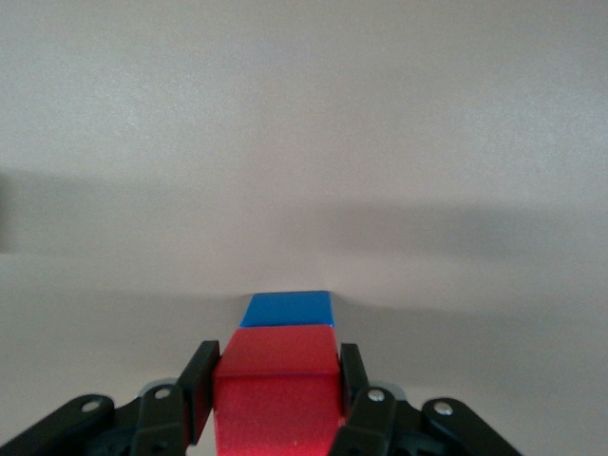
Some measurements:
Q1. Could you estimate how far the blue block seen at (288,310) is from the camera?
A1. Maybe 213 mm.

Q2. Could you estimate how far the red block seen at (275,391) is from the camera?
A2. Maybe 141 mm.

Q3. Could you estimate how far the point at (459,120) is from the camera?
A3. Maybe 214 mm.

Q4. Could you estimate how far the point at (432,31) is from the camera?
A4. Maybe 206 mm.

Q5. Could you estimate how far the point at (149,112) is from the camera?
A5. Maybe 216 mm.

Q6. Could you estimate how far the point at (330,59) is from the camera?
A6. Maybe 210 mm.

